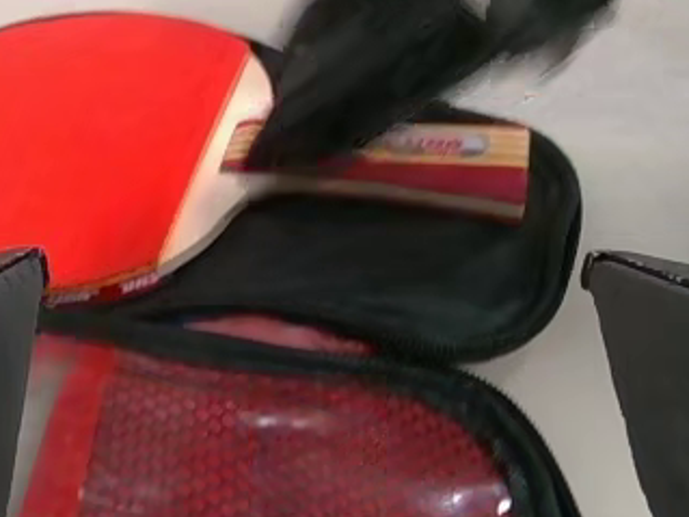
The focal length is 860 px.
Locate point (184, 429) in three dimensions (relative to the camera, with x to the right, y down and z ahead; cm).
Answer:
(-4.1, 4.4, 21.6)

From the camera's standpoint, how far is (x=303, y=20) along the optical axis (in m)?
0.230

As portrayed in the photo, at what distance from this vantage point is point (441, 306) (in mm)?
248

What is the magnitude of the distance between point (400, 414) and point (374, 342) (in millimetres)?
24

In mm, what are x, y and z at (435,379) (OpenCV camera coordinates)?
(23, 32, 228)

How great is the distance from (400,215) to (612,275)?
172 mm

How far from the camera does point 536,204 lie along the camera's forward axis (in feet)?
0.905

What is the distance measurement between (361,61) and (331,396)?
86 millimetres

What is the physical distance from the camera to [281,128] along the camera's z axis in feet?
0.707

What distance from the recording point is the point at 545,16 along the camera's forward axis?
198 mm

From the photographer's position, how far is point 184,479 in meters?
0.206

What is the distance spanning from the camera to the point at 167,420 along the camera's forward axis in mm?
218

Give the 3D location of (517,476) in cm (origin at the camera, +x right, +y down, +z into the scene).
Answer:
(4.1, 5.2, 21.1)

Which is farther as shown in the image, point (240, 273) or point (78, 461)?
point (240, 273)

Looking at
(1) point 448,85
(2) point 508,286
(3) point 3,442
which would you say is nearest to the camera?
(3) point 3,442

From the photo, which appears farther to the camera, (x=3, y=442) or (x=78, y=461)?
(x=78, y=461)

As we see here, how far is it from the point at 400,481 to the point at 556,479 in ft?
0.121

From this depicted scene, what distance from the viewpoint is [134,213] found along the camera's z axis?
0.281m

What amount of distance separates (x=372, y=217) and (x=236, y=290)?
0.051 metres

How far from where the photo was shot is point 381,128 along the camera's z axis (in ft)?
0.700

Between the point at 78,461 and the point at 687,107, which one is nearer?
the point at 78,461

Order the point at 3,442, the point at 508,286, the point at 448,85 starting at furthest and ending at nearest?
the point at 508,286
the point at 448,85
the point at 3,442

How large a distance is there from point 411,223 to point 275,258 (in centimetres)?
4.5
